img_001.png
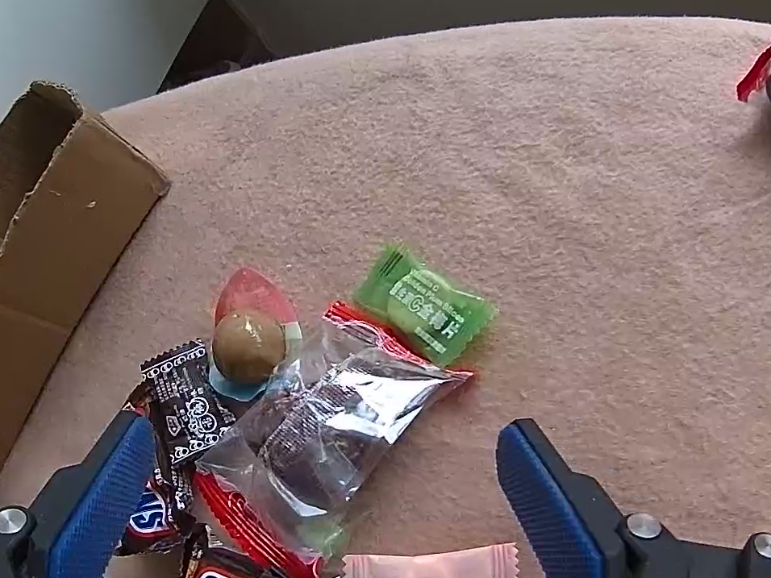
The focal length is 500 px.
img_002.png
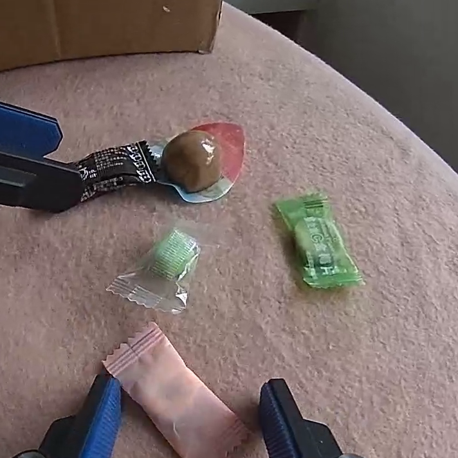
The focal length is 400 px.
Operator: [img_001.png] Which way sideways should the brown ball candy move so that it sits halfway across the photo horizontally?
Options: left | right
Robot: right
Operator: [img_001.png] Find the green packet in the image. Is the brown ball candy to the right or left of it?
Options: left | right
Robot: left
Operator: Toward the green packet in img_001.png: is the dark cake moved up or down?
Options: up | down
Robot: up
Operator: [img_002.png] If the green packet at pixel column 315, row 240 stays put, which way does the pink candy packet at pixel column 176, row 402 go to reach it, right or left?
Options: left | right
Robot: right
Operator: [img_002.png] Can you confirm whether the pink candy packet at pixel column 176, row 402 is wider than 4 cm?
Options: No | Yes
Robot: No
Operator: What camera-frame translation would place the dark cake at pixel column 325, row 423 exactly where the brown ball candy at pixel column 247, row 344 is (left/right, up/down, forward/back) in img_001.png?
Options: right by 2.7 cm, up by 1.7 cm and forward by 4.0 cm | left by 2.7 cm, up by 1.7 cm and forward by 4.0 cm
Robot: left by 2.7 cm, up by 1.7 cm and forward by 4.0 cm
